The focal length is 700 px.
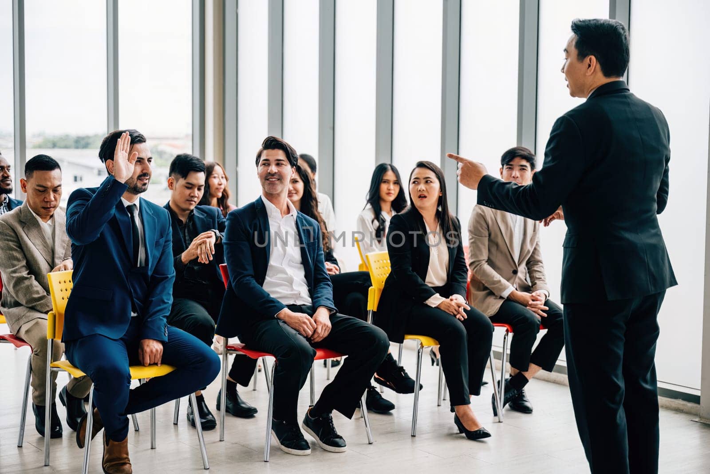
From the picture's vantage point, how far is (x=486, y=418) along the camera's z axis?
4.00m

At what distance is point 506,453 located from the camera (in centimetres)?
338

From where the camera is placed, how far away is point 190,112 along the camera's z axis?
8.29 metres

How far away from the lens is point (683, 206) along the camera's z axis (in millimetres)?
4133

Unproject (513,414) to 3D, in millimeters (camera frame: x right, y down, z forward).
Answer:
(918, 1028, 4078)

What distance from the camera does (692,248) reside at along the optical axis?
409cm

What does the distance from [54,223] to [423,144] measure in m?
3.10

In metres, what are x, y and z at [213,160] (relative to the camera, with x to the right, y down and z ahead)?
(-1.65, -0.89, 8.22)

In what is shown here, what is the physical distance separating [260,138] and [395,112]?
2.17 m

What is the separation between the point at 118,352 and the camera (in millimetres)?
2910

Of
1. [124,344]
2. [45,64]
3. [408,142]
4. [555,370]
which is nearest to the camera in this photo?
[124,344]

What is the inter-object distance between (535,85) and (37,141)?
5.02 m

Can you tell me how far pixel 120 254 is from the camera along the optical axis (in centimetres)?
310

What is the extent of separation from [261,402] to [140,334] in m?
1.41

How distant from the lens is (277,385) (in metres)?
3.32

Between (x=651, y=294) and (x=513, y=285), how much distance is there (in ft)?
6.44

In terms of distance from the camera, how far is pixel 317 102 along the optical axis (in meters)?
7.10

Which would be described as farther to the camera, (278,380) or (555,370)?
(555,370)

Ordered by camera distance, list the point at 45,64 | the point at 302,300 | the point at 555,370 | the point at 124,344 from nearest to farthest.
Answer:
1. the point at 124,344
2. the point at 302,300
3. the point at 555,370
4. the point at 45,64

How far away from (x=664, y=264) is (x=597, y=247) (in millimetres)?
262

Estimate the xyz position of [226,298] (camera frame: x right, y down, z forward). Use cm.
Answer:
(-65, 31, 356)

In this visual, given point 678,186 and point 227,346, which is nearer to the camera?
point 227,346

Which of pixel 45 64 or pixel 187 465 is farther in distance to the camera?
pixel 45 64
